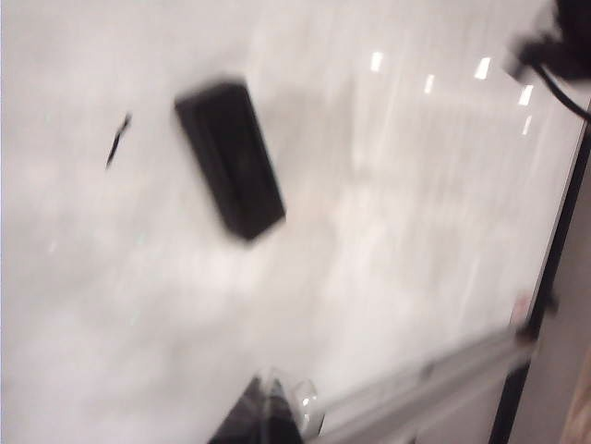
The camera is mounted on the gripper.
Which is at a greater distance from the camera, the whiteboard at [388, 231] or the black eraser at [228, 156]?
The whiteboard.
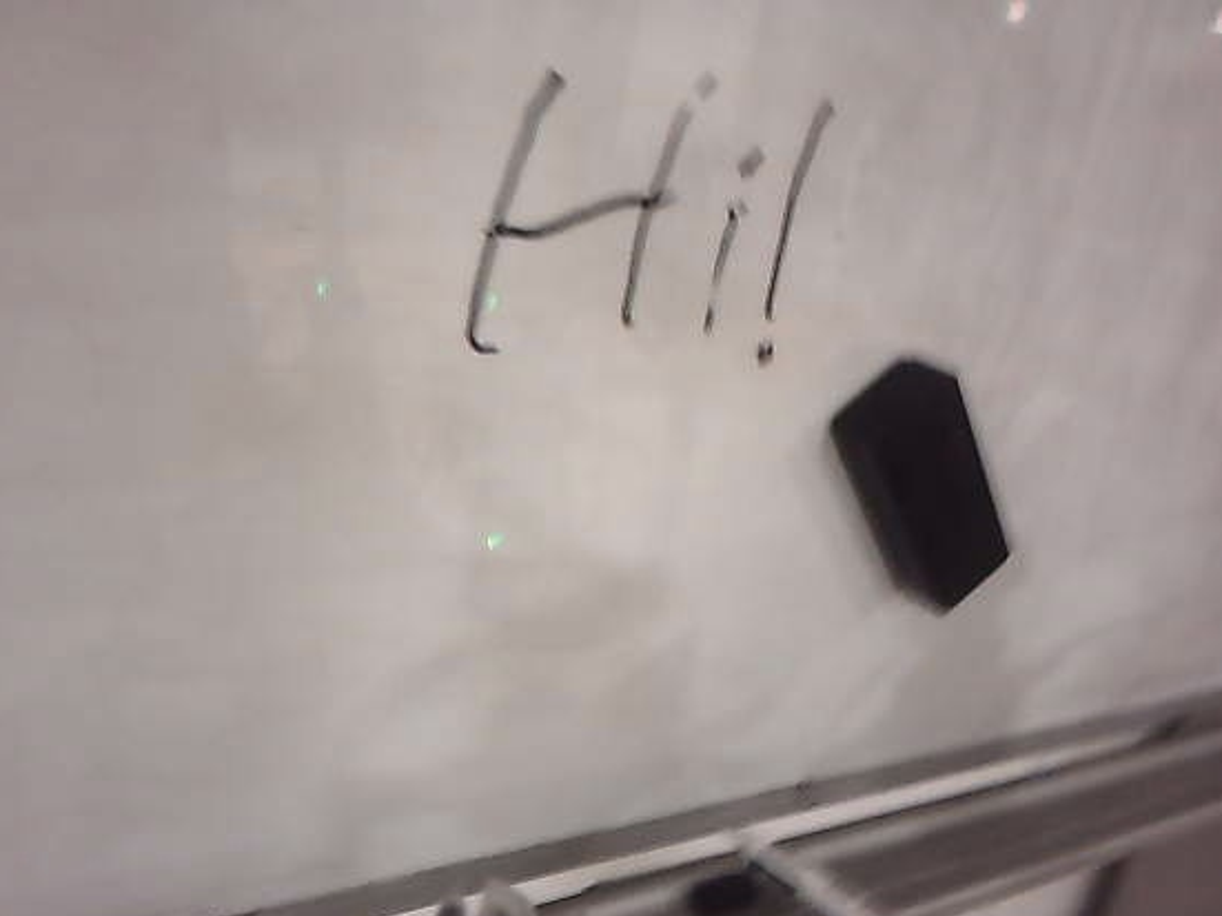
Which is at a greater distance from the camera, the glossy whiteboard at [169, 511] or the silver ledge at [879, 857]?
The silver ledge.
